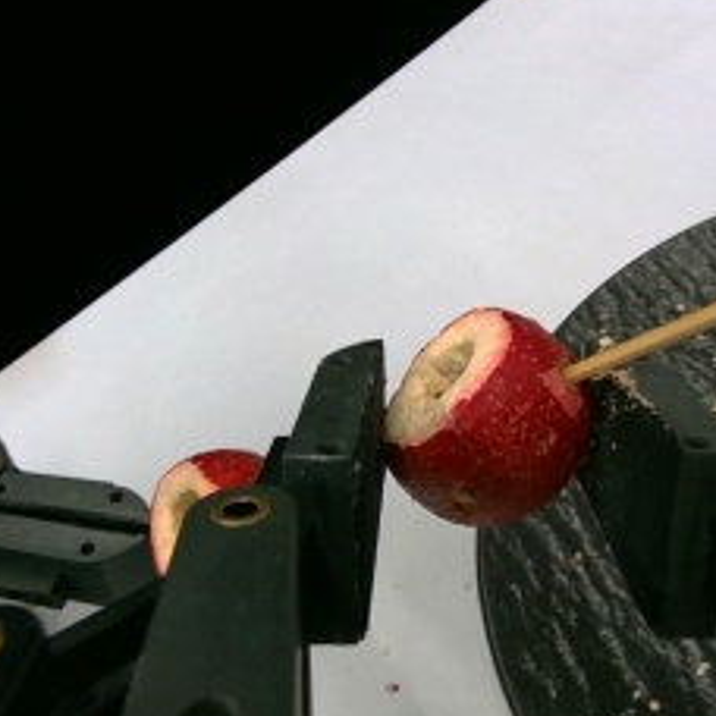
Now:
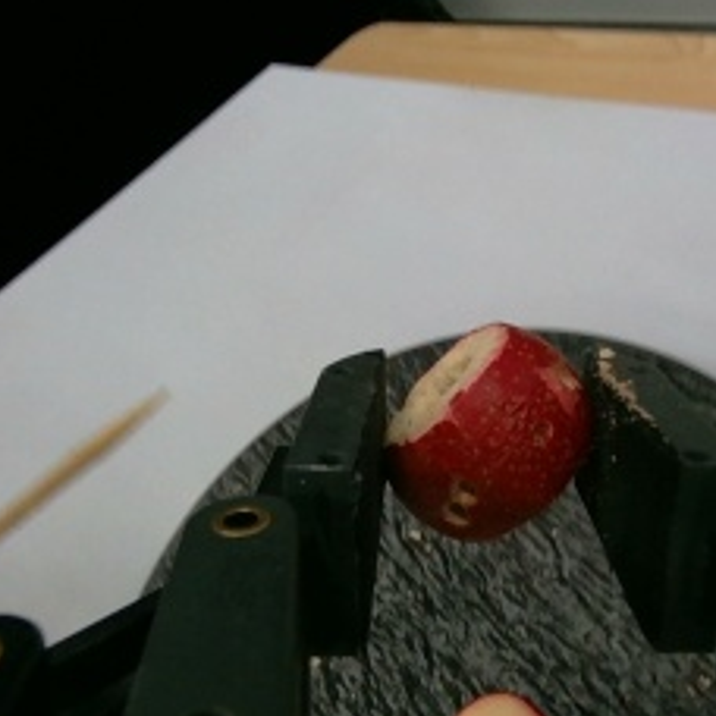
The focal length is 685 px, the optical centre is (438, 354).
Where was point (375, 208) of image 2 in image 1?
[697, 79]
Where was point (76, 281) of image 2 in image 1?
[358, 156]
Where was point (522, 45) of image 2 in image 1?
out of view
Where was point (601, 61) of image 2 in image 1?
out of view
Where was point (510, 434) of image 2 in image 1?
moved
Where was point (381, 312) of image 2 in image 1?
out of view
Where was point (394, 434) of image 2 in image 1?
on the gripper
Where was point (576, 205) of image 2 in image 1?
out of view
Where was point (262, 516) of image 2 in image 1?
on the gripper
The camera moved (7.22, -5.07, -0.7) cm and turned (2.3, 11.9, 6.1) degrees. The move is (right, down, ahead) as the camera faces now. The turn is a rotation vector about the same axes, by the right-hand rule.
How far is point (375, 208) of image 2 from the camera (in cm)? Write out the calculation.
Same point in image 1: (697, 79)
Lens distortion: small
Corrected for the turn = (697, 79) rotated by (-2.3, -11.9, -6.1) degrees = (515, 106)
Disparity in x = 515 - 375 = 140 px
Pixels from centre = 515 - 438 = 77 px
Depth = (focal length * move right - pixels from centre * move ahead) / disparity = (685 * 7.22 - 77 * (-0.7)) / 140 = (4945.7 - (-53.9)) / 140 = 4999.6 / 140 = 35.7 cm
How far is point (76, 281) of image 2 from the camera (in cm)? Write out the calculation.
Same point in image 1: (358, 156)
Lens distortion: small
Corrected for the turn = (358, 156) rotated by (-2.3, -11.9, -6.1) degrees = (189, 194)
Disparity in x = 189 - 76 = 113 px
Pixels from centre = 189 - 438 = -249 px
Depth = (focal length * move right - pixels from centre * move ahead) / disparity = (685 * 7.22 - (-249) * (-0.7)) / 113 = (4945.7 - 174.3) / 113 = 4771.4 / 113 = 42.2 cm
